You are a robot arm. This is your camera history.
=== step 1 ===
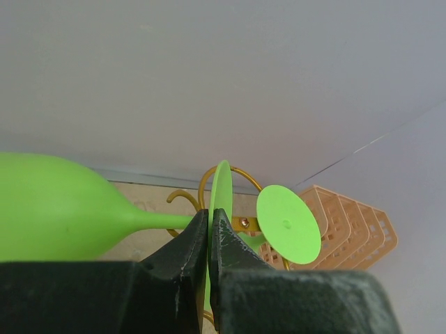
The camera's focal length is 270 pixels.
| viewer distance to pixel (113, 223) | 16 cm. |
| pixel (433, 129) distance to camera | 69 cm. |
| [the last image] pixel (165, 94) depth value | 42 cm. |
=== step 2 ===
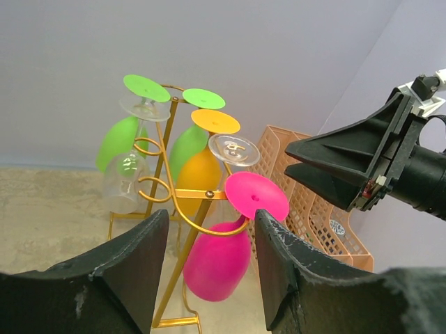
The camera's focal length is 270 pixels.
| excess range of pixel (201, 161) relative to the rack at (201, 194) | 16 cm. |
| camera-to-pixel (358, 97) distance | 90 cm. |
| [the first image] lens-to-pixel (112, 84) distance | 38 cm. |
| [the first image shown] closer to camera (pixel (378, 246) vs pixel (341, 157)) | Pixel (378, 246). |
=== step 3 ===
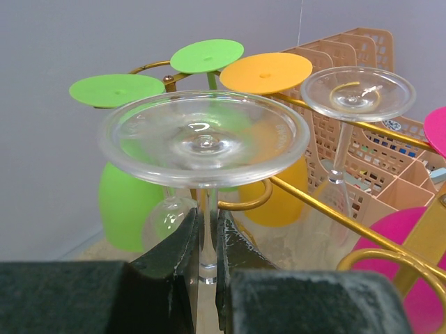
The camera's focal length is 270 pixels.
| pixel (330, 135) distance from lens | 57 cm. |
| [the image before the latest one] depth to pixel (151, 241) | 11 cm. |
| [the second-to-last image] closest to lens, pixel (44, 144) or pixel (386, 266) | Pixel (44, 144). |
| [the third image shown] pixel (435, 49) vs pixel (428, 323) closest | Pixel (428, 323). |
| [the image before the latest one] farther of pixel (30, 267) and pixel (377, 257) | Pixel (377, 257). |
